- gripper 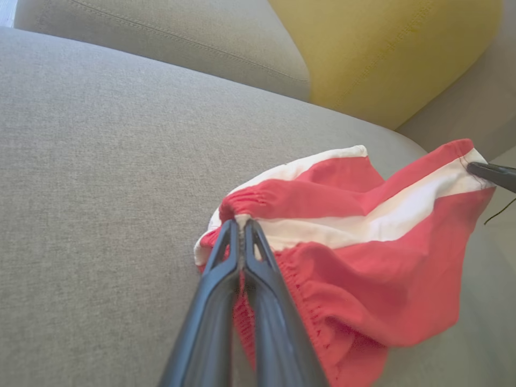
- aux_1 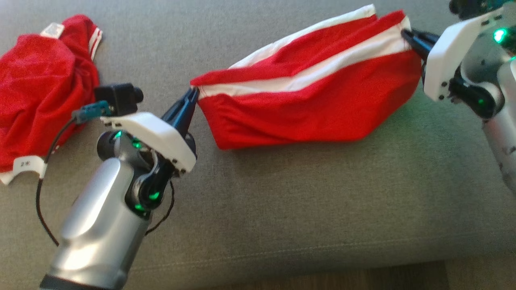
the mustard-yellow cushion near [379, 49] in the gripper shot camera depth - 572 mm
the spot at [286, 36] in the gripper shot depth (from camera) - 702 mm
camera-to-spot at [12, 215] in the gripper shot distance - 130 mm
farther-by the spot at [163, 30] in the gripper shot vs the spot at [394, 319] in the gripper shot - 254 mm
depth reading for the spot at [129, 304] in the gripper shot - 136 mm
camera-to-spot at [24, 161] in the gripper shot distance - 150 mm
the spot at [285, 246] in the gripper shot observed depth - 137 mm
